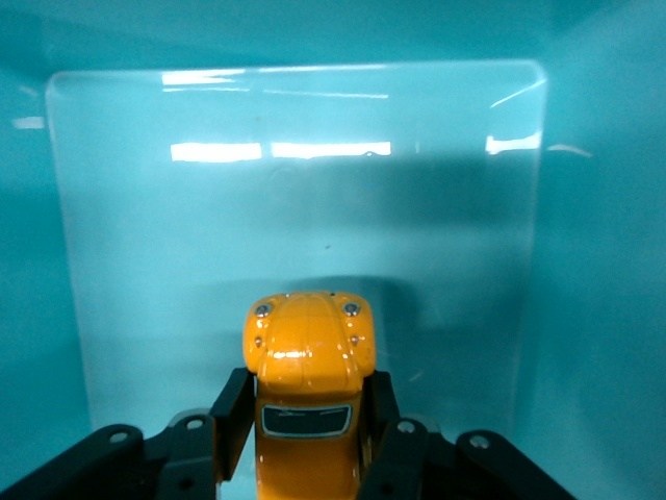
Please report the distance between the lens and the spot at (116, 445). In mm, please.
~103 millimetres.
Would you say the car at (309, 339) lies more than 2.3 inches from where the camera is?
Yes.
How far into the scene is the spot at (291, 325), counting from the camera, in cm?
~13.8 centimetres.
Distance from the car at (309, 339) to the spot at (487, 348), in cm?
~9.9 centimetres.
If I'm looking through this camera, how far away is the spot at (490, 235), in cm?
~17.8 centimetres.
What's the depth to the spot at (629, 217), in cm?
~12.4 centimetres.
